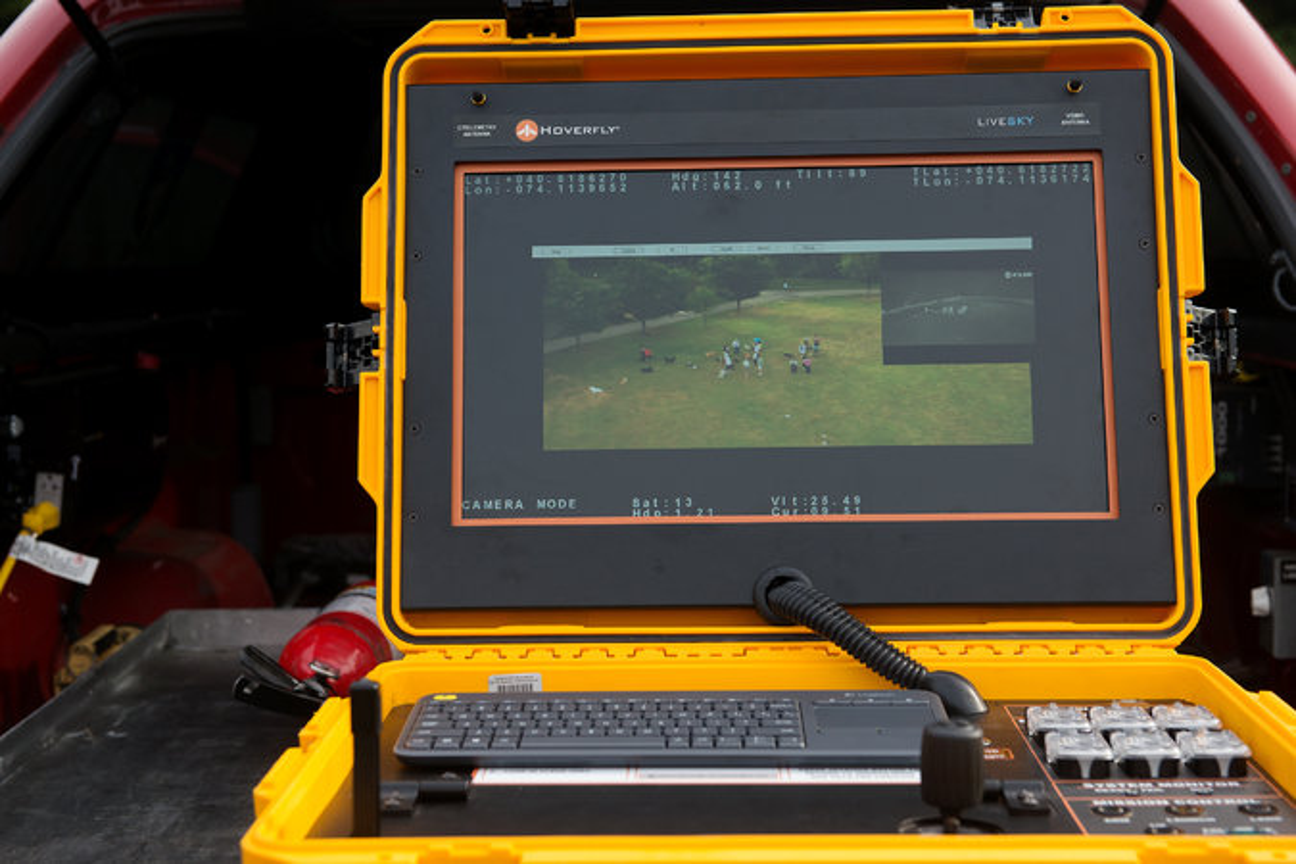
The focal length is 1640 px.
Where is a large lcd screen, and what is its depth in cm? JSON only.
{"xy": [780, 344], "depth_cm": 120.3}
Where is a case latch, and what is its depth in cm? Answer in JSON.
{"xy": [350, 352], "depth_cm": 122.7}
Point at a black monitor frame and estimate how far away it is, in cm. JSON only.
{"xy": [792, 544], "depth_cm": 119.0}
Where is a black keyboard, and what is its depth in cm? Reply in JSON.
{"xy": [669, 730], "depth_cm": 104.2}
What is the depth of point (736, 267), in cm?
121.4
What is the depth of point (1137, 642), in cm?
117.4
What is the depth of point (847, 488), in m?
1.198
